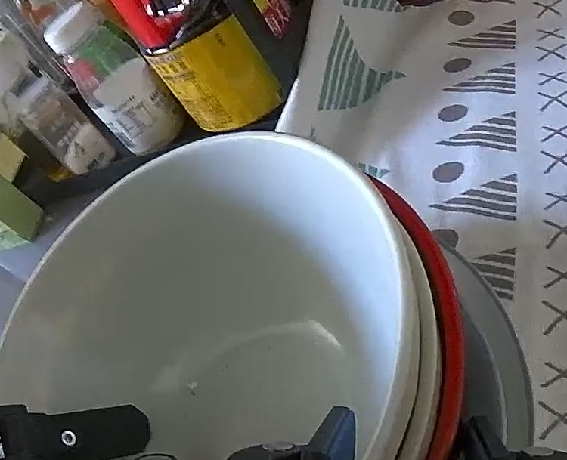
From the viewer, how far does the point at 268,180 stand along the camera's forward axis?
169 mm

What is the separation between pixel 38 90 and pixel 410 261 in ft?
1.385

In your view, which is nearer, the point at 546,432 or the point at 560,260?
the point at 546,432

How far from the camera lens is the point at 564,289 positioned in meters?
0.235

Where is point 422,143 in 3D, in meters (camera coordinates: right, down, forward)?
(0.082, -0.053, 0.331)

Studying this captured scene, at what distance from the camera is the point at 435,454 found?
0.348ft

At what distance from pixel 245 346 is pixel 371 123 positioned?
0.687ft

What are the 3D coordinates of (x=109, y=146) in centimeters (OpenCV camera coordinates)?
(-16.1, -7.8, 49.7)

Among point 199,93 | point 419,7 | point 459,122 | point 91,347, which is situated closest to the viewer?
point 91,347

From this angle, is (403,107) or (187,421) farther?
(403,107)

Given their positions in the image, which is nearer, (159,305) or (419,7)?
(159,305)

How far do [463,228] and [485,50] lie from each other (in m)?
0.151

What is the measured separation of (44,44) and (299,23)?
0.757 ft

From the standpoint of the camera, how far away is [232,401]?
19.1 cm

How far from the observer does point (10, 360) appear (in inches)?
6.91

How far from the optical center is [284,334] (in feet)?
0.632

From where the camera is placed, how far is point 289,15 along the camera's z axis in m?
0.368

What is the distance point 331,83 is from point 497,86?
0.350 ft

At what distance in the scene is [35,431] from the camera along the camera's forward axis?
159 mm

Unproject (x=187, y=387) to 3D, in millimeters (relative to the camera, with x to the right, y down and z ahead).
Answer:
(-37, 57, 202)

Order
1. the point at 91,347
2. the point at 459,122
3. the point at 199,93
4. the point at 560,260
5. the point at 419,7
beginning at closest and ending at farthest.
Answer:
the point at 91,347, the point at 560,260, the point at 459,122, the point at 199,93, the point at 419,7

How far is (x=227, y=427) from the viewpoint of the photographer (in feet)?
0.613
